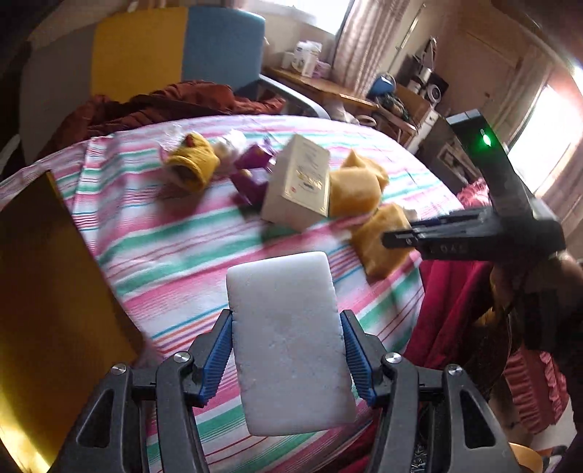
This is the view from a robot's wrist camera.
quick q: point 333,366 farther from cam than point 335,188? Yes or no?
no
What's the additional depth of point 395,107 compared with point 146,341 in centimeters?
120.0 centimeters
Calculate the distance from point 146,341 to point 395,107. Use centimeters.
197.6 centimeters
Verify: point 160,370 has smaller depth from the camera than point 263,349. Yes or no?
yes
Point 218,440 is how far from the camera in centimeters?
11.3 centimeters
